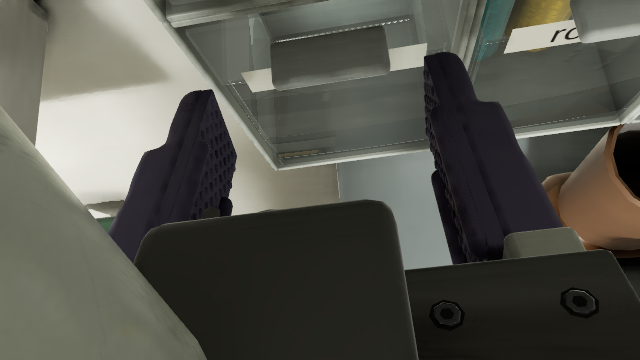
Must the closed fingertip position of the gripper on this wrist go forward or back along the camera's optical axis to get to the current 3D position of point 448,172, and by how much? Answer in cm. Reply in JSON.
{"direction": "back", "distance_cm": 5.0}

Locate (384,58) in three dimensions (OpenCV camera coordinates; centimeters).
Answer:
(2.1, -4.0, 15.7)

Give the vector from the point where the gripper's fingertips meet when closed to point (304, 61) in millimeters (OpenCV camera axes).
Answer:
(-6, -17, 4)

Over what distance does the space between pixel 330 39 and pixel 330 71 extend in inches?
0.48

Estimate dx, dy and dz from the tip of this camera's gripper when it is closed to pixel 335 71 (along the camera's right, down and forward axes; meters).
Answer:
(0.004, -0.013, 0.001)

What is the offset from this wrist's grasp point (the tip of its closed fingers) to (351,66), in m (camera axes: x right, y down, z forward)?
(0.009, -0.014, 0.001)

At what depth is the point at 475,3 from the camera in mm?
154

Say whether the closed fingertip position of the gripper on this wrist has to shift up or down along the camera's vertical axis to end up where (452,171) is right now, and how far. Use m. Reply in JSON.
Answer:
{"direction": "down", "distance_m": 0.021}

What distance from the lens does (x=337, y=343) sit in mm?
43

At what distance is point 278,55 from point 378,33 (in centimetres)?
3.4

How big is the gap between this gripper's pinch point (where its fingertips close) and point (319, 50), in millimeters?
21

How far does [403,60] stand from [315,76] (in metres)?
0.043

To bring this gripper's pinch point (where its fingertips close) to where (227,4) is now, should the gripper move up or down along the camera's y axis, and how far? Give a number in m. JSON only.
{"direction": "up", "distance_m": 0.030}

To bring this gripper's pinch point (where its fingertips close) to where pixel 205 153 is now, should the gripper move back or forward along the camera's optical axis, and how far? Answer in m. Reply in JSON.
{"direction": "back", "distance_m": 0.028}

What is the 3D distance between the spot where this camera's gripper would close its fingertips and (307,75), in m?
0.013

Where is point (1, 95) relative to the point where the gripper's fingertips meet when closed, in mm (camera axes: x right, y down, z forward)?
(-161, -20, 85)

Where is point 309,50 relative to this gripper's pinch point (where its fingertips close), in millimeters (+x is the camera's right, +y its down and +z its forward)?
(-4, -21, 5)

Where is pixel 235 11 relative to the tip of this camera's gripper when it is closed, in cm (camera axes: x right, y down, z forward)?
(-2.7, -2.9, -0.8)

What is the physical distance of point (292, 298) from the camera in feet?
0.156

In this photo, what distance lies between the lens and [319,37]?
16.3 cm
